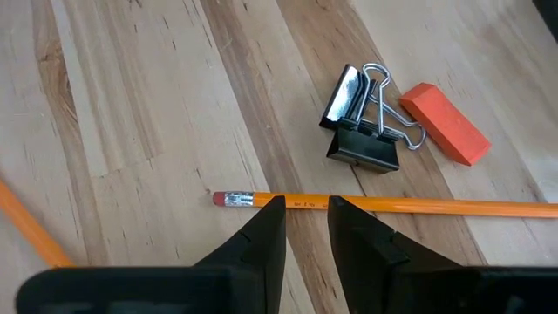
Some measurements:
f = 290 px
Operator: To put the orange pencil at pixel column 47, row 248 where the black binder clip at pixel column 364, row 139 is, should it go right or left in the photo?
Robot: right
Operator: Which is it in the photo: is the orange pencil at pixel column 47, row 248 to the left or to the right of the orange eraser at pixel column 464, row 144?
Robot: left
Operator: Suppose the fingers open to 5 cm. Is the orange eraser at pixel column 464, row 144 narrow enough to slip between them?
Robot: Yep.
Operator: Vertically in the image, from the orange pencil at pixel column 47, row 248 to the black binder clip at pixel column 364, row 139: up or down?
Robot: up
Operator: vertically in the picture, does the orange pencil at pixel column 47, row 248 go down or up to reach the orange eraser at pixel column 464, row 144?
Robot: up
